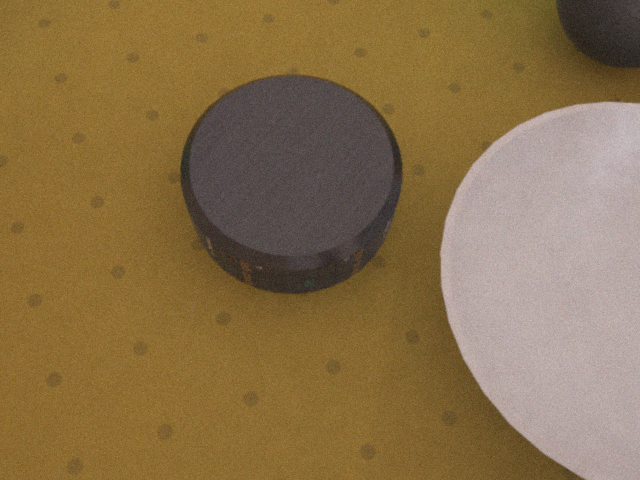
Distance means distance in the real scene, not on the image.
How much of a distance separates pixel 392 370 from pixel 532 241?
0.261 ft

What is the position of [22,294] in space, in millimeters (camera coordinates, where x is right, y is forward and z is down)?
(-118, 267, 22)

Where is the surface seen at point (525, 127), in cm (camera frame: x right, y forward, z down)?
(7.8, 25.6, -4.3)

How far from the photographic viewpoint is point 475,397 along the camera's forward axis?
257 mm

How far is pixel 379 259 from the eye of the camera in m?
0.278

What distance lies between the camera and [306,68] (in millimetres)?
314

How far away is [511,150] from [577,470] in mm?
117

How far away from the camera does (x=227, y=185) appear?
250 millimetres

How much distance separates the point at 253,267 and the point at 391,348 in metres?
0.064

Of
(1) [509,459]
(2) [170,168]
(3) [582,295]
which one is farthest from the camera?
(2) [170,168]

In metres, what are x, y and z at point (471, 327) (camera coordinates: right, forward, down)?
(0.055, 0.246, 0.032)

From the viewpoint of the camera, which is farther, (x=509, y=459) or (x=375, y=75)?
(x=375, y=75)

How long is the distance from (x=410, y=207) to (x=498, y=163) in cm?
4.4

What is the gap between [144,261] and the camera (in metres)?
0.274

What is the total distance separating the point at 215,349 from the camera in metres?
0.261

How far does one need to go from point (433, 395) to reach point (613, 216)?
0.108 meters

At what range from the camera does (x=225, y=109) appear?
262 mm

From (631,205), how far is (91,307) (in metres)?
0.224

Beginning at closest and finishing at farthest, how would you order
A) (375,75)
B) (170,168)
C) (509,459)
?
(509,459)
(170,168)
(375,75)

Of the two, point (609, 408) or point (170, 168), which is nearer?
point (609, 408)

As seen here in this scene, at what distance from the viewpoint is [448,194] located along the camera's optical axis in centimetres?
29.0

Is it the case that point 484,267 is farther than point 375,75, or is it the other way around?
point 375,75

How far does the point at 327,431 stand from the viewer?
9.87 inches
